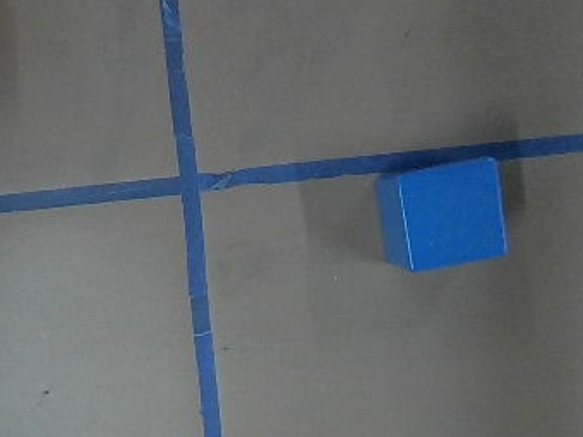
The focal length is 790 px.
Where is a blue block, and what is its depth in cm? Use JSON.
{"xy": [441, 211], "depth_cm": 39.0}
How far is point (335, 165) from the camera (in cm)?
43.6
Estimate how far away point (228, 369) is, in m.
0.455
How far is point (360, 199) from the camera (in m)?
0.438
